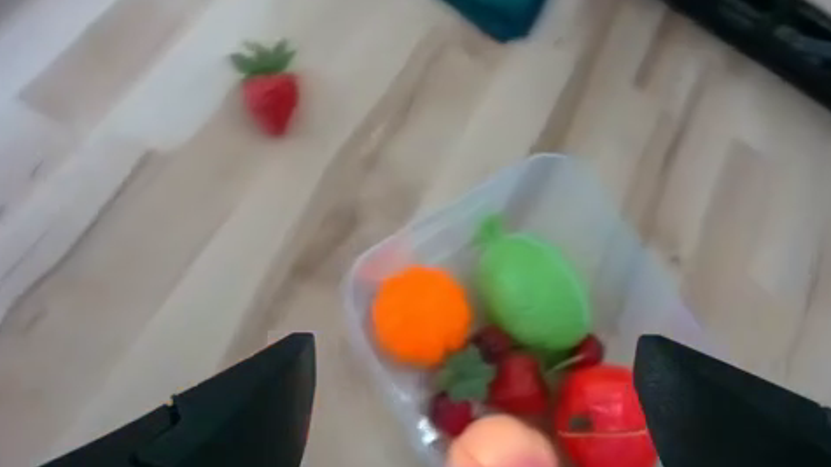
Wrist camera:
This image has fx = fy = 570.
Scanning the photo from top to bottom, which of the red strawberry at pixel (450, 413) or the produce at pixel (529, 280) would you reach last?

the red strawberry

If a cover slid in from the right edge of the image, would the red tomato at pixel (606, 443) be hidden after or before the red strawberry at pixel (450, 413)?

before

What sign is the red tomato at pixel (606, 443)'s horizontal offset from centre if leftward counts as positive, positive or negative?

negative

